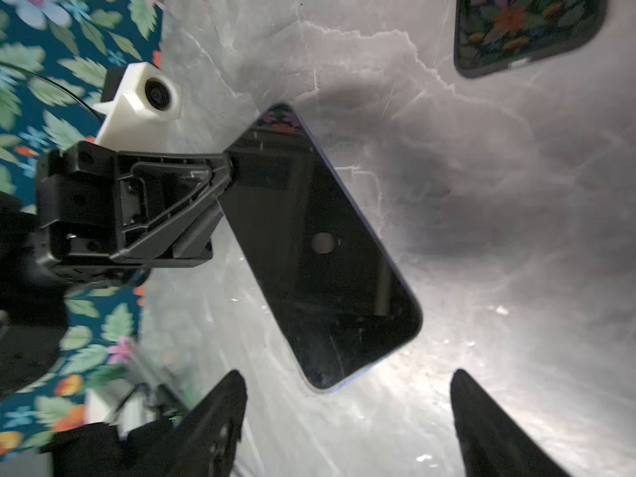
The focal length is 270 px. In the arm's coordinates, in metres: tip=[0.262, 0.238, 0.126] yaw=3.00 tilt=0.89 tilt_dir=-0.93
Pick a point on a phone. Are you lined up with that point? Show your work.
Phone: pixel (344, 307)
Spot straight below the gripper: (391, 357)
Offset right in the image ≈ -0.021 m
Offset up in the image ≈ 0.020 m
Image right, in the arm's axes = (cos(yaw), sin(yaw)) = (cos(3.00), sin(3.00)) = (-0.990, 0.141)
Image up, in the arm's axes = (-sin(yaw), cos(yaw)) = (-0.141, -0.990)
Move = offset right · image right + offset up · image up = -0.021 · (-0.990, 0.141) + 0.020 · (-0.141, -0.990) = (0.018, -0.023) m
Goal = tip + move = (0.262, 0.238) + (0.018, -0.023) = (0.280, 0.215) m
Distance to move = √(0.018² + (-0.023)²) = 0.029 m
Lined up (within 0.02 m)? 0.029 ≥ 0.02, so no
